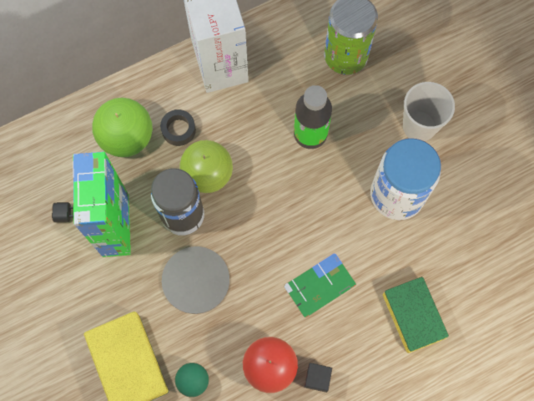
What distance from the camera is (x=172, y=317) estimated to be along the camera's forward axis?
3.630 ft

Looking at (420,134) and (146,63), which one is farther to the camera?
(146,63)

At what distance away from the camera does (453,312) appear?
110.8 cm

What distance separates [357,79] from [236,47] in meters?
0.212

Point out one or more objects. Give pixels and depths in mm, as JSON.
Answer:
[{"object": "ball", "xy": [191, 379], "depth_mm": 1039}, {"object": "box", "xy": [218, 42], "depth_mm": 1066}]

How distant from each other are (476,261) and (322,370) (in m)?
0.269

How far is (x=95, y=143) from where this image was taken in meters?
1.180

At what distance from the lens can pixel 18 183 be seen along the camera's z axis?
3.815 ft

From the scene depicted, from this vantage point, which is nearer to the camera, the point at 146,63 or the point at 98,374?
the point at 98,374

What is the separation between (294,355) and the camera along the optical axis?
104.4 cm

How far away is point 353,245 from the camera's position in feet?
3.725

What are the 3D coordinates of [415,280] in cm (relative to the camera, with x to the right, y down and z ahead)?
(20.1, 10.7, 109.3)

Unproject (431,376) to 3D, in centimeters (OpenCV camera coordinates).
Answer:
(22.0, 23.5, 108.3)

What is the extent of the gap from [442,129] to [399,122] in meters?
0.064

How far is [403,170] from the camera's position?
3.379 feet

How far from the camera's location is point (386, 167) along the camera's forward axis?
1031 millimetres

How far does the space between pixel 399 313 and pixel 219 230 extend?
0.897 ft

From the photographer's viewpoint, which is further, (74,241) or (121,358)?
(74,241)
